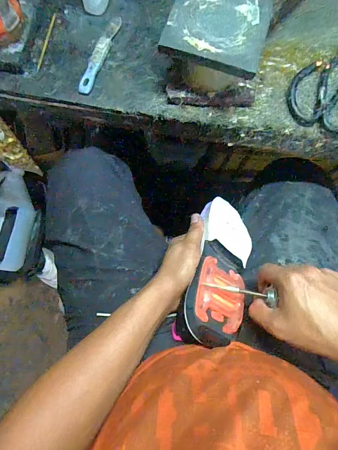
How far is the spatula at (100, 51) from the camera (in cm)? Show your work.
Opposite edges: (116, 17), (81, 94)
Physical span across the line of sight ≈ 11.9 cm
Span in the image = sqrt((116 - 81)^2 + (94 - 17)^2) = 85 px
Focal length ≈ 290 px
Depth = focal length * physical span / span in the image = 290 * 11.9 / 85 = 40.6 cm
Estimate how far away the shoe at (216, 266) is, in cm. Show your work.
Opposite edges: (222, 198), (188, 343)
Physical span across the line of sight ≈ 21.3 cm
Span in the image = sqrt((222 - 188)^2 + (343 - 198)^2) = 149 px
Depth = focal length * physical span / span in the image = 290 * 21.3 / 149 = 41.5 cm
